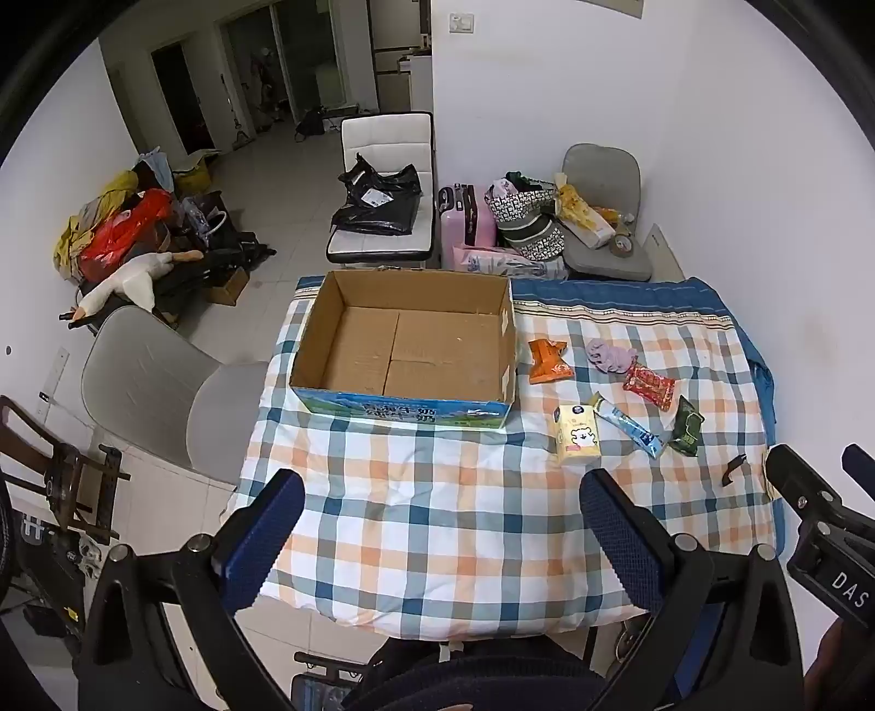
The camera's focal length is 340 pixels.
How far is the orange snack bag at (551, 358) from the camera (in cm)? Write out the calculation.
Actual span ~ 7.6 cm
Edges: (551, 340), (551, 381)
Span in the image = 381 - 340 = 41 px
Distance = focal length * actual span / span in the image = 340 * 7.6 / 41 = 63.0 cm
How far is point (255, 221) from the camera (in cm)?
210.9
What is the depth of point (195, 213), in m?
1.542
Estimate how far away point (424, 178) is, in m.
1.316
